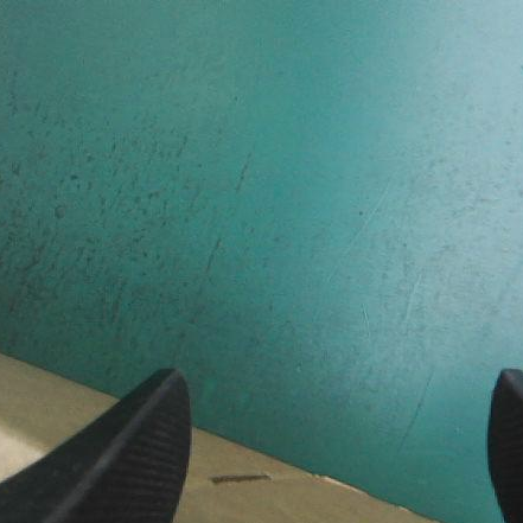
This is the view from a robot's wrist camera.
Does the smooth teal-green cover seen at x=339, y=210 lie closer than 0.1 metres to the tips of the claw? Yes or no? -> no
